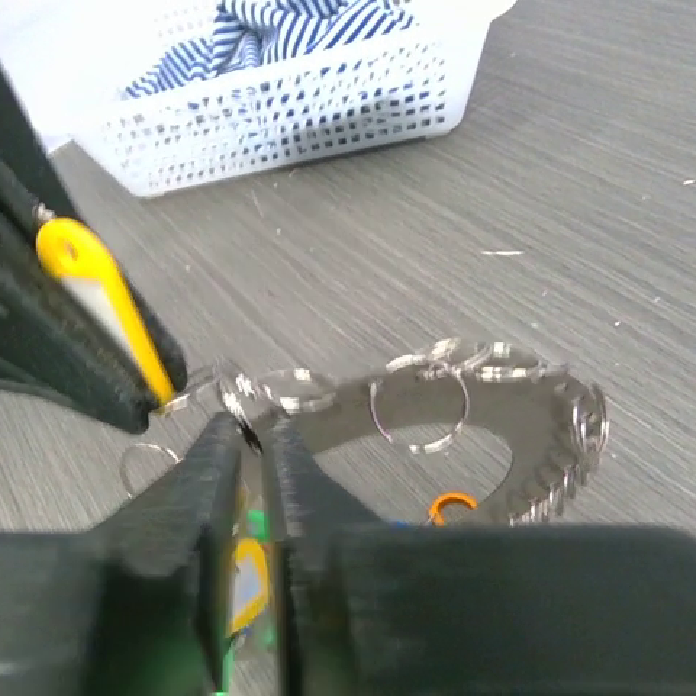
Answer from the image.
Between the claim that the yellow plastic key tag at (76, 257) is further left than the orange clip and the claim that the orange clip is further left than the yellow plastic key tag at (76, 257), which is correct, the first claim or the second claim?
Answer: the first claim
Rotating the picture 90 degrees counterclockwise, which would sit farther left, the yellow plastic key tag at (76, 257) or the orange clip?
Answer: the yellow plastic key tag
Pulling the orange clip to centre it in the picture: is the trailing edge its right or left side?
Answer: right
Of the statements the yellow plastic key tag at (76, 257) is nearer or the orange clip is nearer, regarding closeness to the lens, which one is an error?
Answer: the orange clip is nearer
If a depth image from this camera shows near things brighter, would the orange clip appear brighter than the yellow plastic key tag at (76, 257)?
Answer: no
